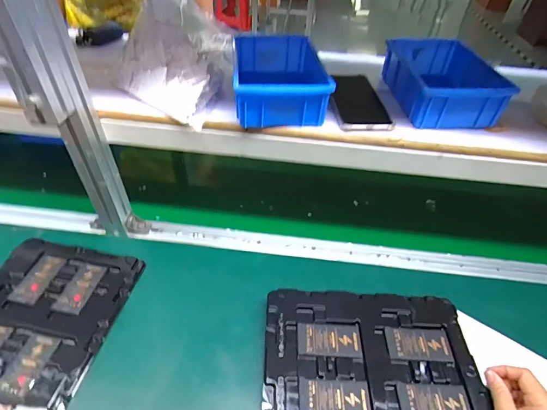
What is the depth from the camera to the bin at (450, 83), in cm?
55.4
